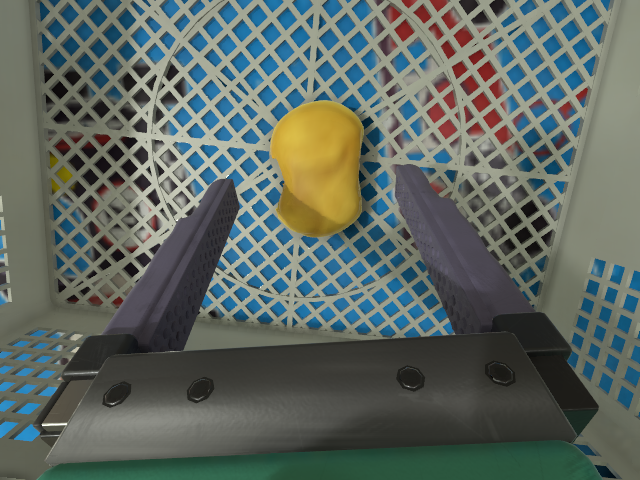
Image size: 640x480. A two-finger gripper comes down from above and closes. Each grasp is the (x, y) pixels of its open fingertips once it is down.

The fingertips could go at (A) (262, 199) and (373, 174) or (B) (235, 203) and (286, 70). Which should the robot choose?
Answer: A

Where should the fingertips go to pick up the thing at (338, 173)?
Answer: [[259, 170], [373, 172]]

